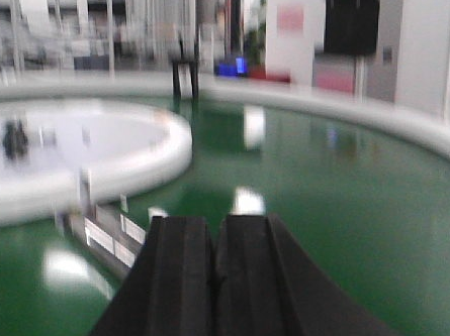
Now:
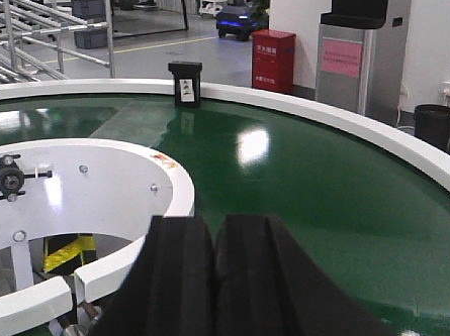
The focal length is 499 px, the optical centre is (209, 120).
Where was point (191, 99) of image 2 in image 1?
[189, 93]
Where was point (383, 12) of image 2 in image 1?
[373, 44]
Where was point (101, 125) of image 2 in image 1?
hidden
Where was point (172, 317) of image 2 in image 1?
on the gripper
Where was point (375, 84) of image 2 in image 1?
hidden
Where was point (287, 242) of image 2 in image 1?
on the gripper
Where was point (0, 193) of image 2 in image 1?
[5, 156]
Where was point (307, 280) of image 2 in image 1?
on the gripper
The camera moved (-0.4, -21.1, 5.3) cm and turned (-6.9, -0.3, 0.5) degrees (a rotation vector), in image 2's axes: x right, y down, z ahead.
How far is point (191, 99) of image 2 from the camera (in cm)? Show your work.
Match in image 1: (189, 93)
Lens distortion: small
Without the rotation = (189, 93) rotated by (6.9, 0.3, -0.5) degrees = (191, 32)
Parallax in y = 32 - 99 = -67 px
Pixels from centre = 32 - 120 = -88 px
Depth = (focal length * move down - pixels from centre * move ahead) / parallax = (499 * (-21.1) - (-88) * 5.3) / (-67) = (-10528.9 - (-466.4)) / (-67) = -10062.5 / (-67) = 150.2 cm
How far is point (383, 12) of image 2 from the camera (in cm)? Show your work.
Match in image 1: (373, 44)
Lens distortion: small
Without the rotation = (373, 44) rotated by (6.9, 0.3, -0.5) degrees = (379, -21)
Parallax in y = -21 - 12 = -33 px
Pixels from centre = -21 - 120 = -141 px
Depth = (focal length * move down - pixels from centre * move ahead) / parallax = (499 * (-21.1) - (-141) * 5.3) / (-33) = (-10528.9 - (-747.3)) / (-33) = -9781.6 / (-33) = 296.4 cm
